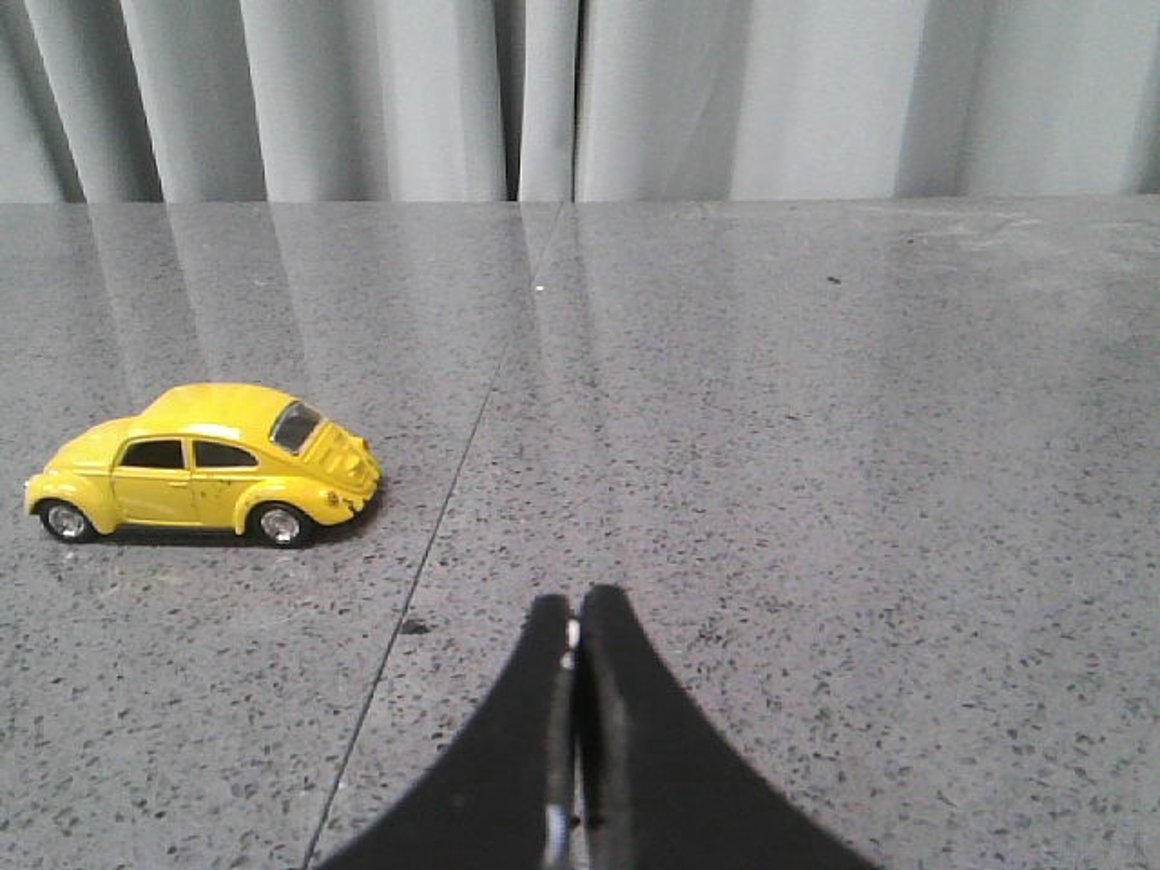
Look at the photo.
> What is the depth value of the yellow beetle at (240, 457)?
10.7 in
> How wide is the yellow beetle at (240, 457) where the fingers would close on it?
1.9 in
